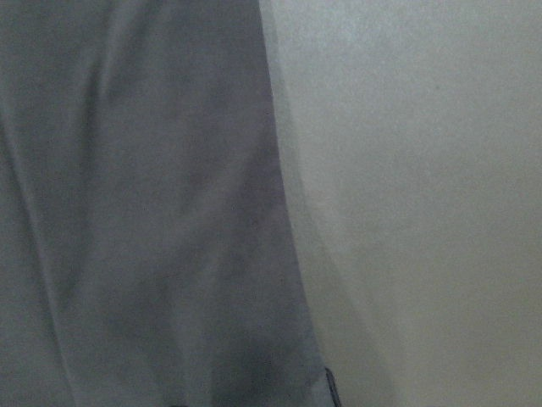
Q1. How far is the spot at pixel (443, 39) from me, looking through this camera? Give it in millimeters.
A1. approx. 160 mm

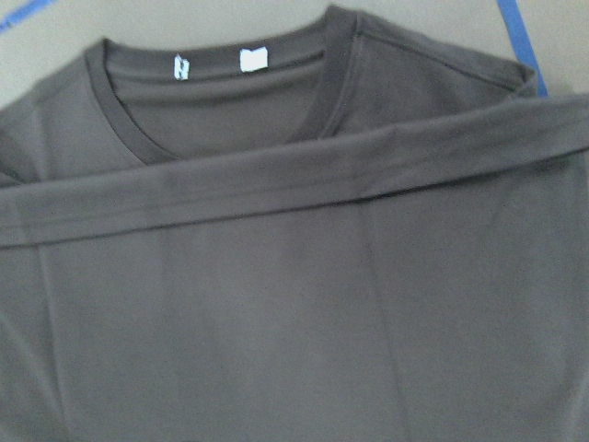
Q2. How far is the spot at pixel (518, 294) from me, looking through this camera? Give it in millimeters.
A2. approx. 251 mm

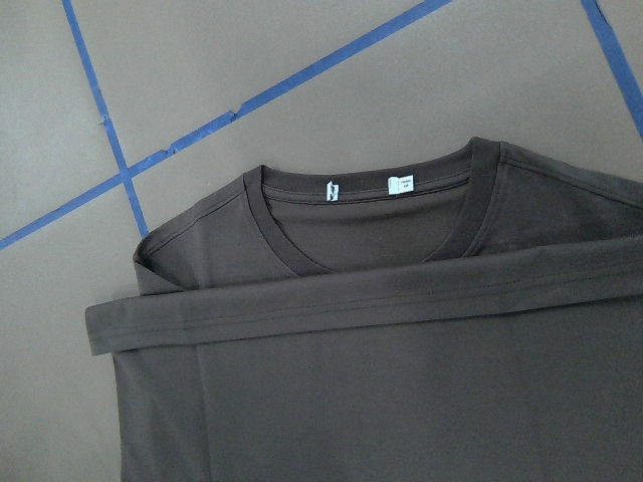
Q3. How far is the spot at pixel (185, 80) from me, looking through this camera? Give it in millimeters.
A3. approx. 407 mm

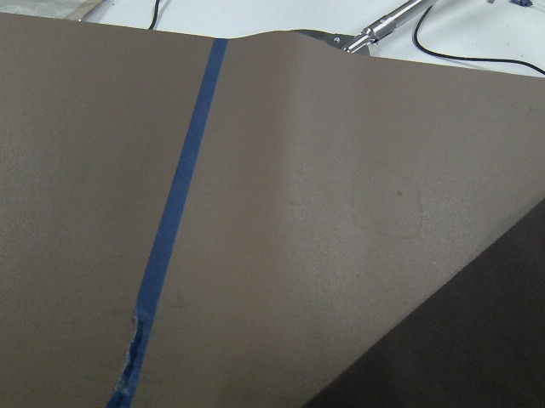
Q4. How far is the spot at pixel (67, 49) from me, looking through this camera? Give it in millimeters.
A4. approx. 270 mm

